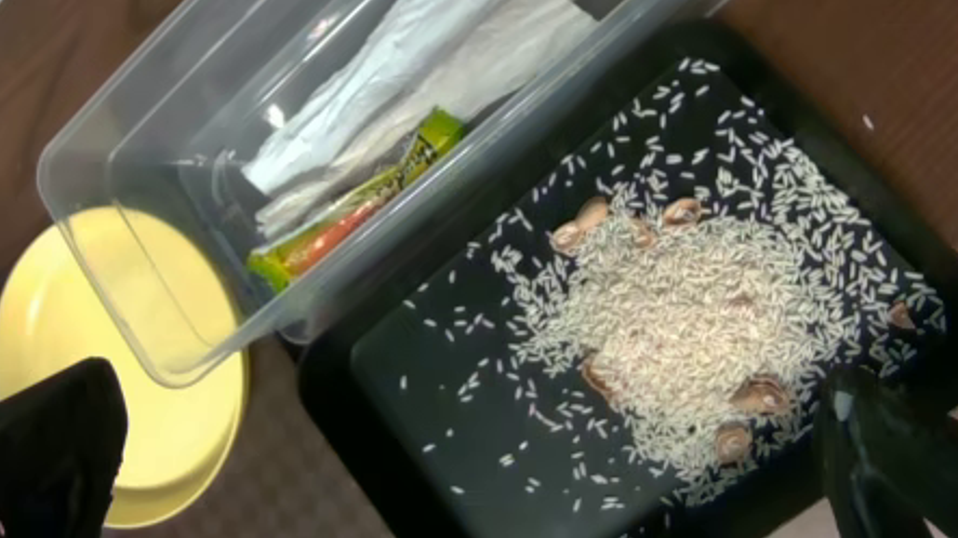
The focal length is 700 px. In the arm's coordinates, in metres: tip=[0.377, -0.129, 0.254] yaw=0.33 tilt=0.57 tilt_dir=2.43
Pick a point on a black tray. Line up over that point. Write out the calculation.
Black tray: pixel (498, 519)
Where the gripper would land: (628, 271)
Error right in the picture ≈ -0.065 m
Error up in the picture ≈ -0.129 m
Picture right, in the arm's axes = (cos(yaw), sin(yaw)) = (cos(0.33), sin(0.33)) = (0.946, 0.324)
Picture up, in the arm's axes = (-sin(yaw), cos(yaw)) = (-0.324, 0.946)
Move = error right × picture right + error up × picture up = -0.065 × (0.946, 0.324) + (-0.129) × (-0.324, 0.946) = (-0.020, -0.143) m
Target = tip + move = (0.377, -0.129) + (-0.020, -0.143) = (0.357, -0.272) m
Length of the move = √((-0.020)² + (-0.143)²) = 0.144 m
Lined up already (within 0.02 m)? 0.144 ≥ 0.02, so no
